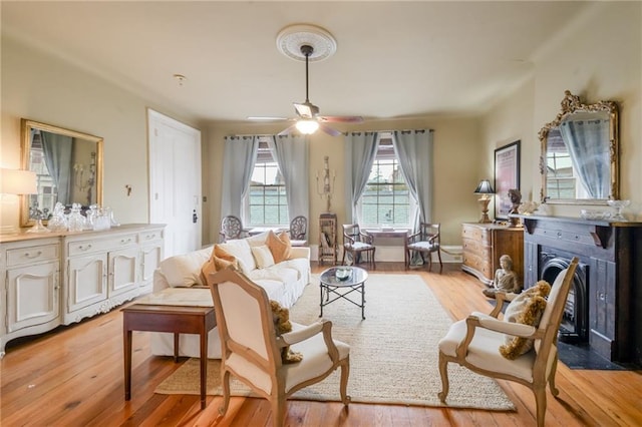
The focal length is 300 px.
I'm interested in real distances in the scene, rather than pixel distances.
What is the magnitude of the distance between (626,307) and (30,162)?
18.1 ft

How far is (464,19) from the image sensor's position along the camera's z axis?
2.73m

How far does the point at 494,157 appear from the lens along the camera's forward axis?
5.26m

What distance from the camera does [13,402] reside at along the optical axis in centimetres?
194

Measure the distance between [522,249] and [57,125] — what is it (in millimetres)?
5997

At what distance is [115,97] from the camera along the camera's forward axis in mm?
4168

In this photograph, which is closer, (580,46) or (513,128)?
(580,46)

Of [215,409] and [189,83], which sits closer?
[215,409]

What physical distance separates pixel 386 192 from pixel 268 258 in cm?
329

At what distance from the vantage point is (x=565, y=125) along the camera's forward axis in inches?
118

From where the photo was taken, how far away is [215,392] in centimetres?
204

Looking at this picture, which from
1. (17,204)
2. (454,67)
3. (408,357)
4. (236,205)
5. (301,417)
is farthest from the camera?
(236,205)

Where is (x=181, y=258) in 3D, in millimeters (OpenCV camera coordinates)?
(-1235, 394, 2678)

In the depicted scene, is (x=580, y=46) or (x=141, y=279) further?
(x=141, y=279)

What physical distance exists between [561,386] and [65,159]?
5.13m

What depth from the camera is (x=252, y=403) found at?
6.41ft

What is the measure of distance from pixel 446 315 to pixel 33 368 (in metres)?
3.76

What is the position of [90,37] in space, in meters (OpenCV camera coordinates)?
(-2.31, -1.77, 3.05)

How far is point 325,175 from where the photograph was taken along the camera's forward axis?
629 cm

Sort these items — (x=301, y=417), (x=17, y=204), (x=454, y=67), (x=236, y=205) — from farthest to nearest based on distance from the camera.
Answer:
1. (x=236, y=205)
2. (x=454, y=67)
3. (x=17, y=204)
4. (x=301, y=417)

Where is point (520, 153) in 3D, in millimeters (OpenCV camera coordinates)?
(2908, -872, 4434)

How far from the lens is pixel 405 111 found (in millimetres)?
5629

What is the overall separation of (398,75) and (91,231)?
409 cm
